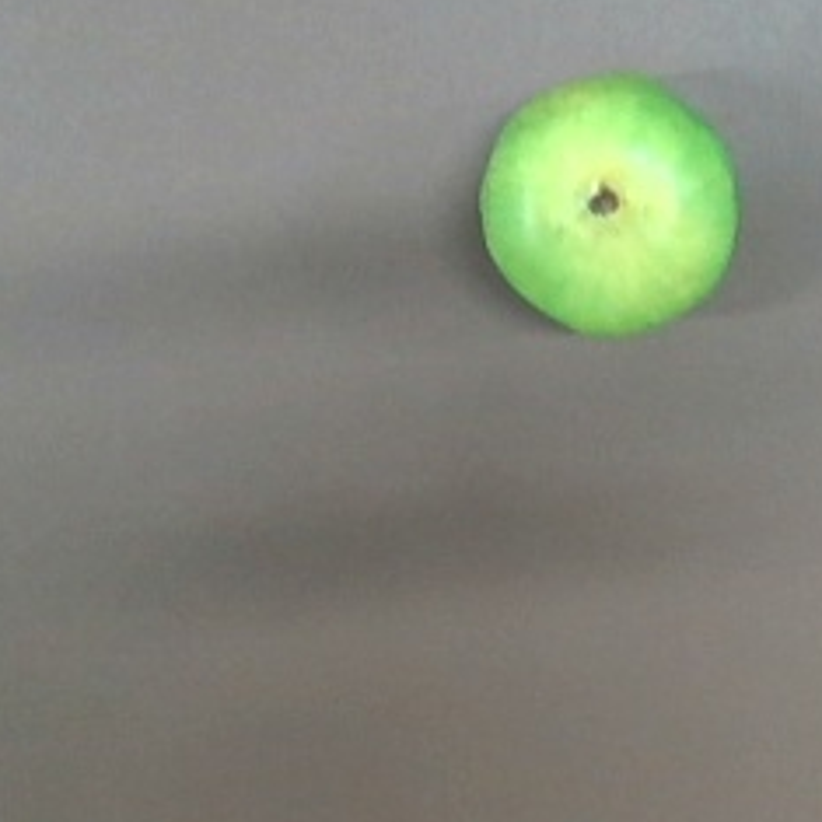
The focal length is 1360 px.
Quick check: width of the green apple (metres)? 0.076 metres
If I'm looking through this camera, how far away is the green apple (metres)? 0.391 metres
